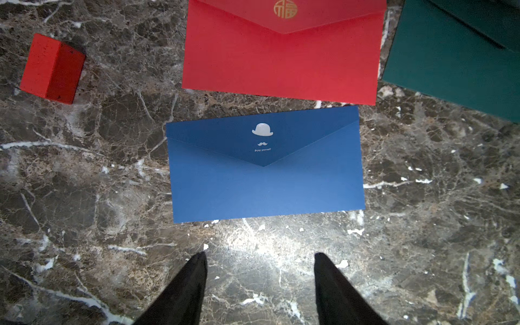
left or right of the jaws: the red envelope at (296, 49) right
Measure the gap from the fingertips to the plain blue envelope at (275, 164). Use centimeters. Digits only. 12.3
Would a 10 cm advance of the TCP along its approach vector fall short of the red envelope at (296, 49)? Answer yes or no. yes
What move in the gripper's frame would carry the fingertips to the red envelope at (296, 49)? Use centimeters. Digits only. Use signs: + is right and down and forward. [4.7, -9.8, 17.4]
